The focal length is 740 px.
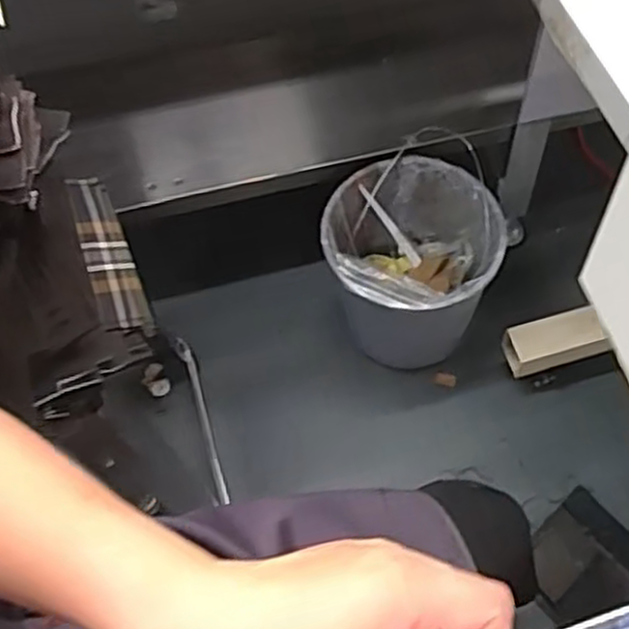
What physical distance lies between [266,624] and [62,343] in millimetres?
408

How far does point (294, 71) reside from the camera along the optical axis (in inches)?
48.79

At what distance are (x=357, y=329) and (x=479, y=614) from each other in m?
0.950

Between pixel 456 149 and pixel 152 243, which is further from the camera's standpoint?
pixel 152 243

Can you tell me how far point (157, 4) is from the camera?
51.68 inches

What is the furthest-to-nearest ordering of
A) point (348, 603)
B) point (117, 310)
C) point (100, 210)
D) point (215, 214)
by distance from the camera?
1. point (215, 214)
2. point (100, 210)
3. point (117, 310)
4. point (348, 603)

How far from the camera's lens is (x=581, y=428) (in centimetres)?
112.9

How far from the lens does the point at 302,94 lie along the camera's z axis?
1.174 m

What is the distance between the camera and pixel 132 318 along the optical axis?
70.6 cm

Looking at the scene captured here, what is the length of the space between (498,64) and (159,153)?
1.793 feet

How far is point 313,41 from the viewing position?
125.6 centimetres

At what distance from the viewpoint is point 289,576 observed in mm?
288

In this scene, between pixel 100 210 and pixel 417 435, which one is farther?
pixel 417 435

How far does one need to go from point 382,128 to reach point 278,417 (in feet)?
1.593

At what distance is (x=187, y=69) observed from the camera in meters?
1.251

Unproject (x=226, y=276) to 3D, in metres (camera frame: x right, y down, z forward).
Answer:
(-0.148, -0.072, 1.336)

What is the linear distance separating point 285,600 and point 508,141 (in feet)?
3.323

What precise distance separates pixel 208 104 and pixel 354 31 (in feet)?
1.018

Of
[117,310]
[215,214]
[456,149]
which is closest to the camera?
[117,310]

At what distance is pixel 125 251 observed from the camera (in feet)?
2.425

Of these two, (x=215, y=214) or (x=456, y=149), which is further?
(x=215, y=214)

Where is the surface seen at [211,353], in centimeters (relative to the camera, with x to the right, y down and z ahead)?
(-15.9, 5.6, 123.4)

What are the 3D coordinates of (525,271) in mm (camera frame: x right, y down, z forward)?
(366, -76, 1246)
